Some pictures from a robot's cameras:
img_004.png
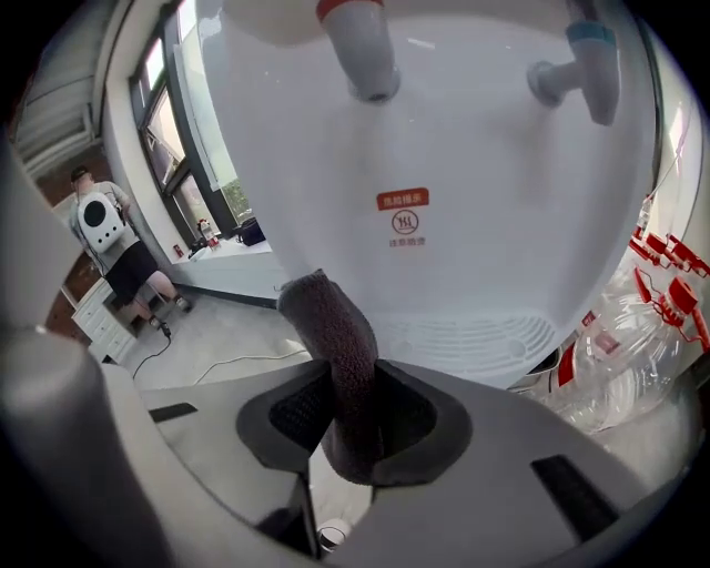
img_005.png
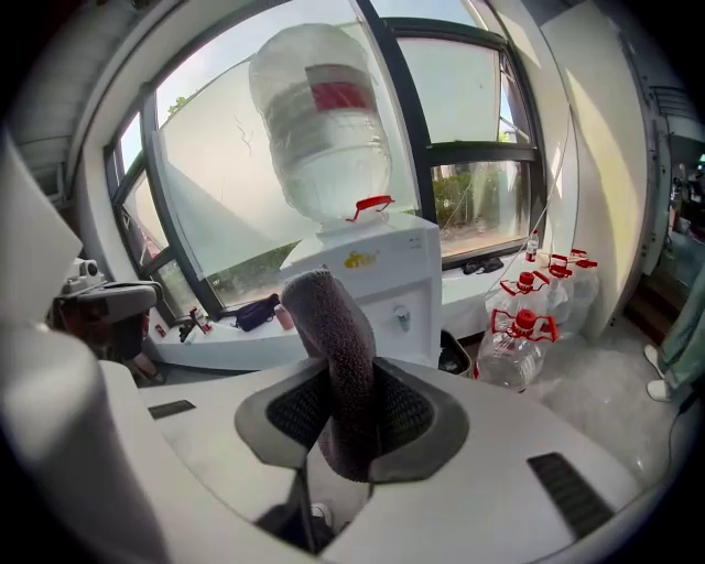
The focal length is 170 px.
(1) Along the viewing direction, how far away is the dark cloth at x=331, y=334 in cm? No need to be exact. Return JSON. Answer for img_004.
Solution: {"answer_cm": 9}
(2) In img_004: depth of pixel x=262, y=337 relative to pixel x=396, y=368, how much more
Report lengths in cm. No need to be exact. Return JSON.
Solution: {"answer_cm": 71}
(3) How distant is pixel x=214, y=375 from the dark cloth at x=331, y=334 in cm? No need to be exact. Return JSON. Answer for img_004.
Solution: {"answer_cm": 103}
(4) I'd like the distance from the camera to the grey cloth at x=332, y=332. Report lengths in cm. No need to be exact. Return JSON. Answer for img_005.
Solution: {"answer_cm": 9}
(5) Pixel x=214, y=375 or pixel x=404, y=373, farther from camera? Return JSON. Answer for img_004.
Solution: {"answer": "pixel x=214, y=375"}
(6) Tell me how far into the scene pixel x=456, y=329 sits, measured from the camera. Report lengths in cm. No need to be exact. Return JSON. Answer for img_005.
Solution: {"answer_cm": 80}
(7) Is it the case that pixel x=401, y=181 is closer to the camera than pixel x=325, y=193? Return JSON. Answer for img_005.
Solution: {"answer": false}
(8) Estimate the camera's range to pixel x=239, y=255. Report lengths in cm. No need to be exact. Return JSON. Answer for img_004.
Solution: {"answer_cm": 72}
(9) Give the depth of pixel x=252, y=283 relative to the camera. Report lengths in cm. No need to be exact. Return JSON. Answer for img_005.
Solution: {"answer_cm": 114}
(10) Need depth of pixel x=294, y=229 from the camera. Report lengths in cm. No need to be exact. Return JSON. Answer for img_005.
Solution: {"answer_cm": 94}
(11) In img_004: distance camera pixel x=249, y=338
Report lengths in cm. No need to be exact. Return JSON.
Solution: {"answer_cm": 81}
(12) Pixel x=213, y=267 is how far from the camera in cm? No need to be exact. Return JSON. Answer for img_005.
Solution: {"answer_cm": 105}
